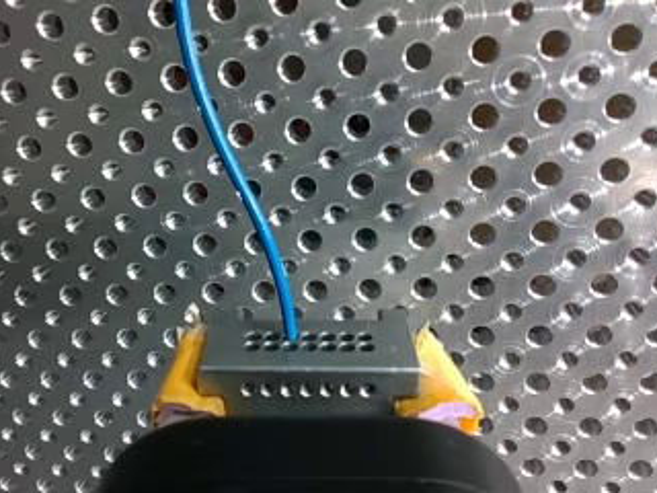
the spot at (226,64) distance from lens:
206 mm
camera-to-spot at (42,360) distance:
260 mm
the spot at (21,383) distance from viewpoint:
266 mm
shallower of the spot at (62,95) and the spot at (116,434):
the spot at (62,95)
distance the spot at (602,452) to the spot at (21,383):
243 mm
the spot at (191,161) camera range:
218 mm
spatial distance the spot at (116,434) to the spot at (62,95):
148 mm
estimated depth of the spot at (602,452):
244 mm
